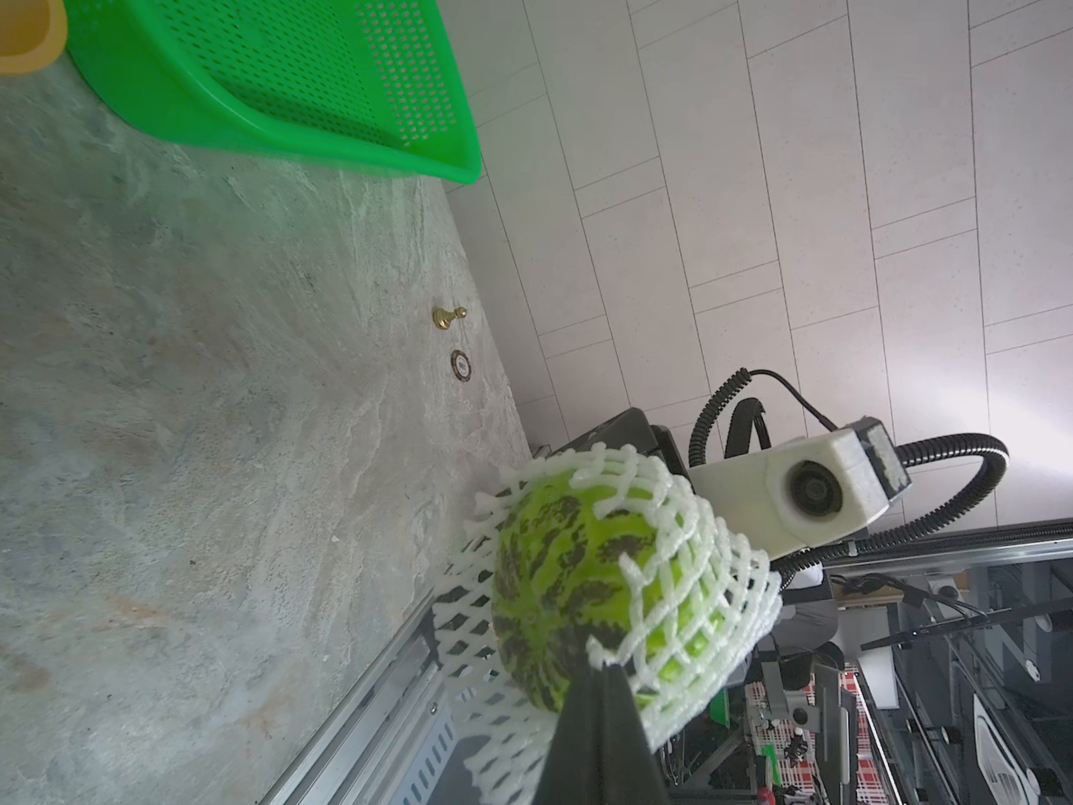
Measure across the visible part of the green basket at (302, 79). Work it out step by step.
True size ≈ 32.6 cm
Edges: (96, 91), (463, 91)
Size in pixels = 463 - 96 = 367 px
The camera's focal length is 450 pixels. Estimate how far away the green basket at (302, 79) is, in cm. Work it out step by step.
Depth = focal length * true size / size in pixels = 450 * 32.6 / 367 = 40.0 cm
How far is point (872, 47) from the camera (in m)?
0.522
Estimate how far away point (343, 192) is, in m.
0.439
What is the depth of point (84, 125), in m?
0.256
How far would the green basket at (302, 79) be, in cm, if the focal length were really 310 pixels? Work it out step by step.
Depth = focal length * true size / size in pixels = 310 * 32.6 / 367 = 27.5 cm
